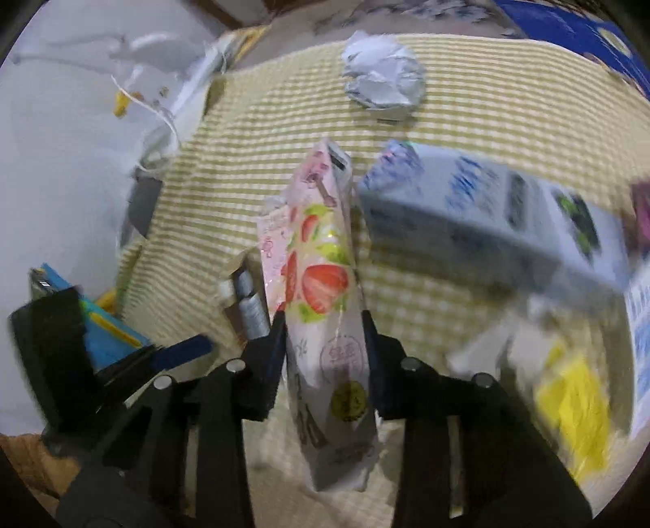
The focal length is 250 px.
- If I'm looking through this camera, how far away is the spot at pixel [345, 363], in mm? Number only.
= 83
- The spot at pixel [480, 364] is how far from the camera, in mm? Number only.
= 102
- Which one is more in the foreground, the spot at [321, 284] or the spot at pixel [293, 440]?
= spot at [321, 284]
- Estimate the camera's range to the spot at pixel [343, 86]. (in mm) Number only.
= 175
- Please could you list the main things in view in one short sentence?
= There is a strawberry-print package, a light blue box, a crumpled white ball, a yellow wrapper, a white cable and a black gripper on or around a checked cloth.
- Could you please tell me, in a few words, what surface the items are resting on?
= A yellow-and-white checked cloth
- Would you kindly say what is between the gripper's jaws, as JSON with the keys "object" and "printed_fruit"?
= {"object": "pink and white package", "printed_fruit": "strawberry"}
